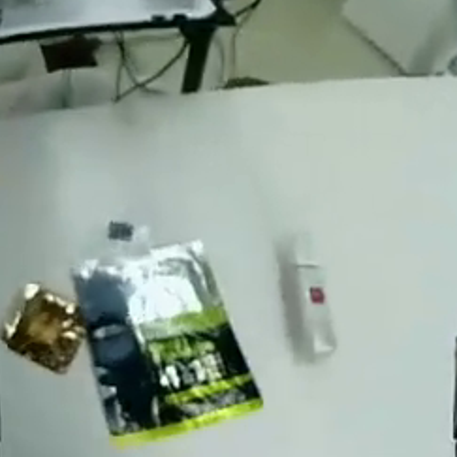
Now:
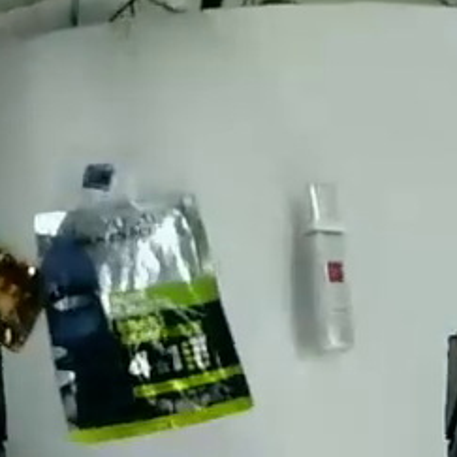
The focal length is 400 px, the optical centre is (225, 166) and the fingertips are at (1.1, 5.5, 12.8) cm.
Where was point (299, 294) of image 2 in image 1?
[291, 315]
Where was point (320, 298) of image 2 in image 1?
[306, 316]
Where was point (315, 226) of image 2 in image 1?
[296, 262]
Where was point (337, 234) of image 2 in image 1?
[314, 267]
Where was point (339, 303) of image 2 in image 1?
[322, 319]
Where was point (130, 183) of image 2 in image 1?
[145, 233]
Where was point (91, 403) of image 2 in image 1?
[131, 411]
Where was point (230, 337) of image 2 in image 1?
[240, 352]
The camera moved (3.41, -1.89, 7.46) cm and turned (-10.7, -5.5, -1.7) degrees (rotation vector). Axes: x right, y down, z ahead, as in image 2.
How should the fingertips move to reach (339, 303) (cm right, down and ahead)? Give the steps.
Match in image 1: (322, 319)
Lens distortion: too large to triangulate
Estimated depth ≈ 24.2 cm
Right of the camera ≈ 7.4 cm
Down from the camera ≈ 8.9 cm
From the fingertips = (right, down, depth) - fingertips = (7.4, 8.9, 24.2) - (1.1, 5.5, 12.8) = (6.3, 3.4, 11.4) cm
Between the fingers? no
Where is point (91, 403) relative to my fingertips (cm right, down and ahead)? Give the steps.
Match in image 1: (131, 411)
Lens distortion: large, but it has little effect on this depth
Without the rotation = (131, 411) rotated by (10.7, 5.5, 1.7) degrees = (172, 313)
Parallax in y = 313 - 403 = -90 px
Pixels from centre = 313 - 166 = 147 px
Depth = (focal length × move down - pixels from centre × move ahead) / parallax = (400 × (-1.89) - 147 × 7.46) / (-90) = (-756 - 1096.62) / (-90) = -1852.62 / (-90) = 20.6 cm
Right of the camera ≈ -8.4 cm
Down from the camera ≈ 14.6 cm
From the fingertips = (right, down, depth) - fingertips = (-8.4, 14.6, 20.6) - (1.1, 5.5, 12.8) = (-9.5, 9.1, 7.8) cm
Between the fingers? no
